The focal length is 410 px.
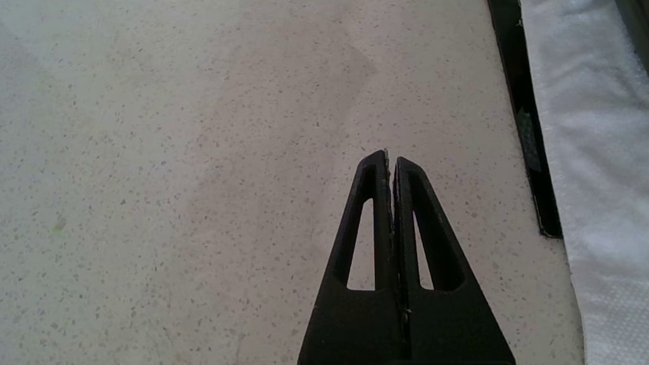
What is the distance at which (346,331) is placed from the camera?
0.076 m

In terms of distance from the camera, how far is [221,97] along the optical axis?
0.409 m

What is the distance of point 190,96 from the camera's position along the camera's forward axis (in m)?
0.413

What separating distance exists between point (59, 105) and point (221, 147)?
0.183 meters

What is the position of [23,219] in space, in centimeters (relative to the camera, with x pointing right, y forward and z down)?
(-25.2, 35.5, 3.1)

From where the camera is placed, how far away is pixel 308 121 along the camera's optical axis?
1.264 feet

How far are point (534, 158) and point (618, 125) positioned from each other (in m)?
0.081

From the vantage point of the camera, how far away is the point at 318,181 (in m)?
0.349

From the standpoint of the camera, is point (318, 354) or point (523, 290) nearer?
point (318, 354)

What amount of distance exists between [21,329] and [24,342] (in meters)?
0.011

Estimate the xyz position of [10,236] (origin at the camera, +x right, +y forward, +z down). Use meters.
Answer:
(-0.257, 0.348, 0.045)

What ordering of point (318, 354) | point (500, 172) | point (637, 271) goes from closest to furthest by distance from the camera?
point (318, 354) → point (637, 271) → point (500, 172)

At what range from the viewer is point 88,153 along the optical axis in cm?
38.6

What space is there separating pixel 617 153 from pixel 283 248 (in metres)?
0.285

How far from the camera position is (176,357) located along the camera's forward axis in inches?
11.23

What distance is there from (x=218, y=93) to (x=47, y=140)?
165mm

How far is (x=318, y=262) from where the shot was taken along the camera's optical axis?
1.019 feet

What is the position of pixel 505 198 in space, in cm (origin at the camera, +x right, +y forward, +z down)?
(14.7, 32.5, 1.3)

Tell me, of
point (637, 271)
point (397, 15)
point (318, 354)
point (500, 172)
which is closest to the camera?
point (318, 354)

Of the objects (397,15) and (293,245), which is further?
(397,15)

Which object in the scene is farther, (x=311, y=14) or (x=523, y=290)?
(x=311, y=14)

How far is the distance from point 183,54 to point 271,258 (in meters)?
0.260

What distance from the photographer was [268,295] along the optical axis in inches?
11.86
